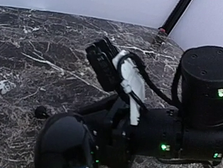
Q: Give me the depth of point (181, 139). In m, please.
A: 0.235 m
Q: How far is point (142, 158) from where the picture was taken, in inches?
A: 14.1 in
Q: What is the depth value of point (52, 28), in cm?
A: 50.8 cm
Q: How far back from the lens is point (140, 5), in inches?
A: 31.7 in
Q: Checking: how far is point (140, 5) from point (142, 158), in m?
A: 0.587 m
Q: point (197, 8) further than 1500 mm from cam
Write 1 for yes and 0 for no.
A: 0
